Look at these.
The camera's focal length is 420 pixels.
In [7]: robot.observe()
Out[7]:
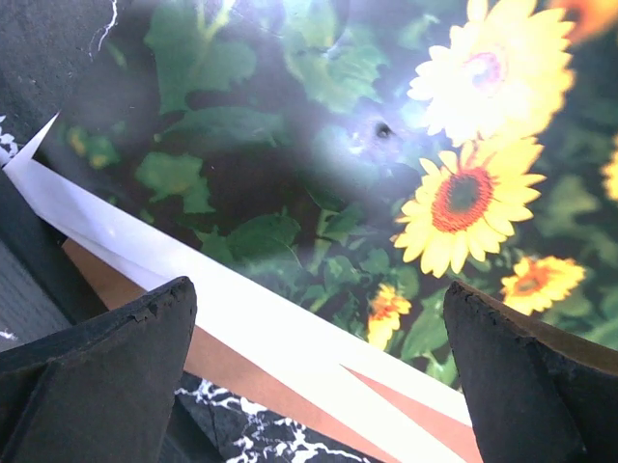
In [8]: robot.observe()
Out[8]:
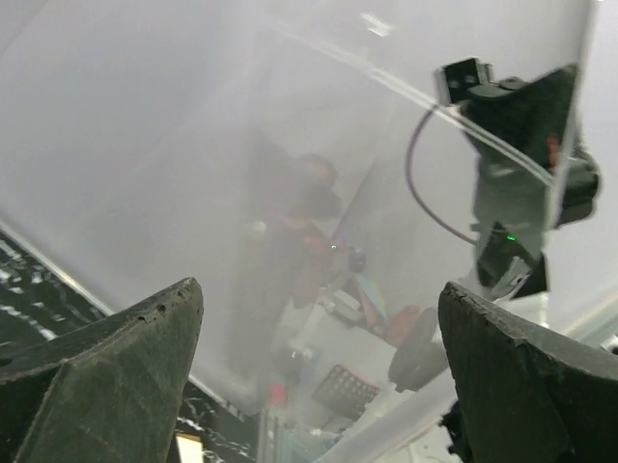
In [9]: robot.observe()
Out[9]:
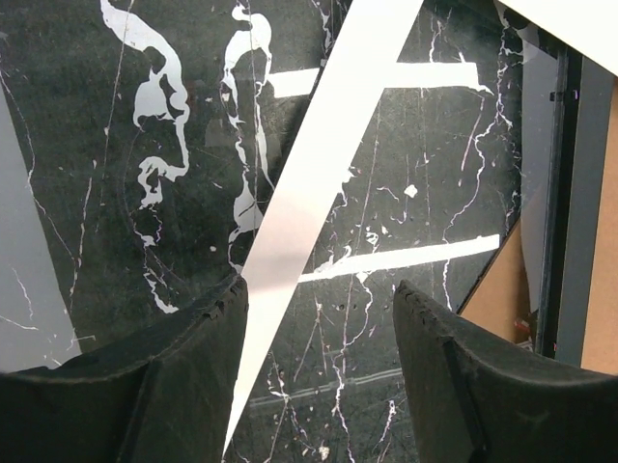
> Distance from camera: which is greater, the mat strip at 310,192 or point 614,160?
point 614,160
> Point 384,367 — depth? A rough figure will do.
23 centimeters
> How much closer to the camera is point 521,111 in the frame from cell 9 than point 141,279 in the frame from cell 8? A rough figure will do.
54 centimeters
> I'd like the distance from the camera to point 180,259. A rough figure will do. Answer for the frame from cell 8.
74 centimeters
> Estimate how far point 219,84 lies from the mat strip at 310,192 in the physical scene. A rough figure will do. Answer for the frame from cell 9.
6 centimeters
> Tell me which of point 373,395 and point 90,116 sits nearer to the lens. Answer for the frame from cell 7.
point 90,116
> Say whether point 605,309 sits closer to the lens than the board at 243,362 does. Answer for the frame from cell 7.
no
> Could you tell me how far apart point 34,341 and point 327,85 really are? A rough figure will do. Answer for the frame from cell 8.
55 centimeters
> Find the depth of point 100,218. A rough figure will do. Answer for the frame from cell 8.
70 centimeters
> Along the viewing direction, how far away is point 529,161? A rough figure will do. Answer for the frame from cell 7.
19 centimeters
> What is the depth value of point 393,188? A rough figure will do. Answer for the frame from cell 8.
70 centimeters
